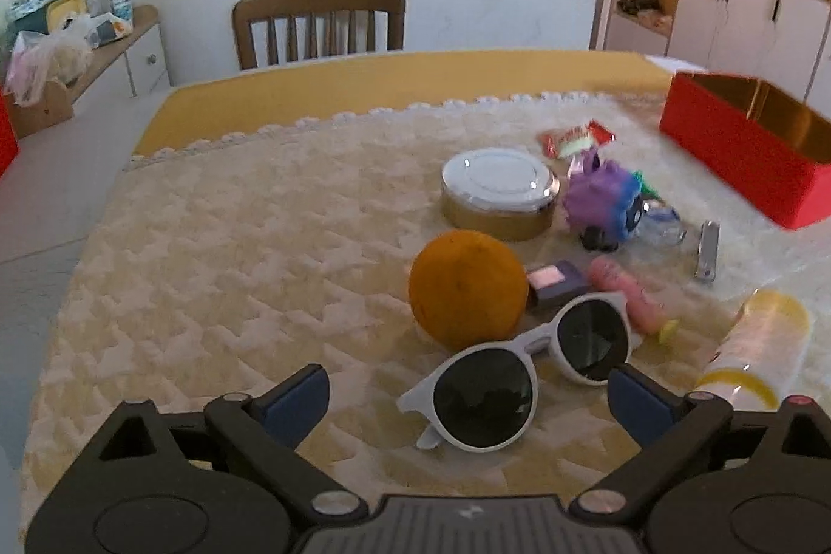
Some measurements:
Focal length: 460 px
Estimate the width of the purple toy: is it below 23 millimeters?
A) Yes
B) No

B) No

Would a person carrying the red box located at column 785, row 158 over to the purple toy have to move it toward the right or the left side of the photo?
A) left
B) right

A) left

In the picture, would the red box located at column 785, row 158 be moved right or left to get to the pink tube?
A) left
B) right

A) left

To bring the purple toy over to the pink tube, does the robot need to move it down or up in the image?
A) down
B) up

A) down

